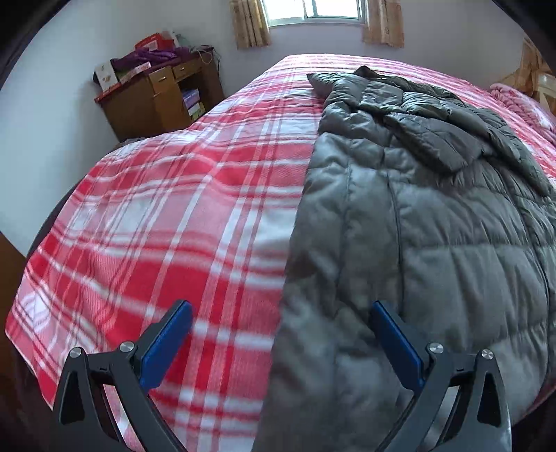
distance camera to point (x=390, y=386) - 83 millimetres
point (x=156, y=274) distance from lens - 149 millimetres
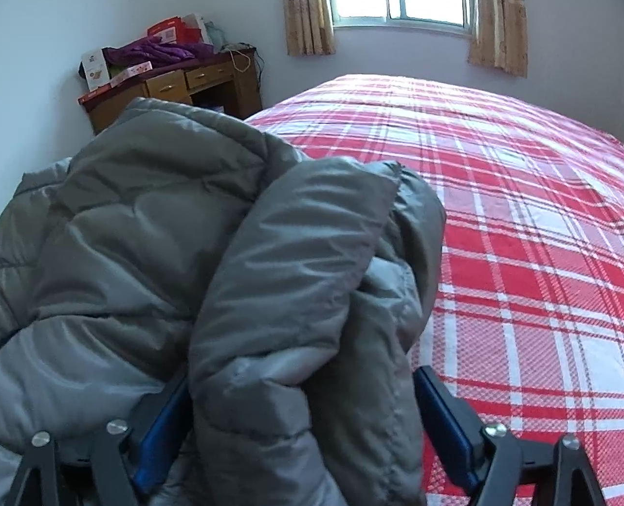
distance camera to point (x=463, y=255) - 207 millimetres
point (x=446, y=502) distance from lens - 87 millimetres
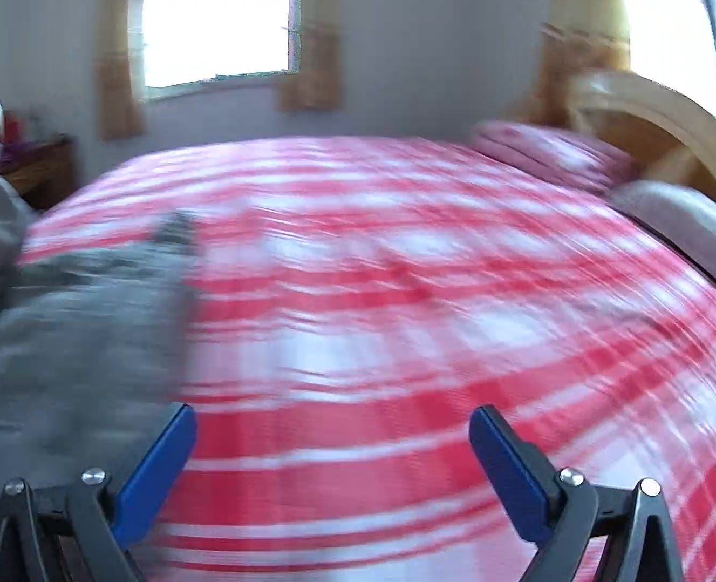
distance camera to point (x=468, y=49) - 1865 millimetres
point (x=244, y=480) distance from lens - 135 millimetres
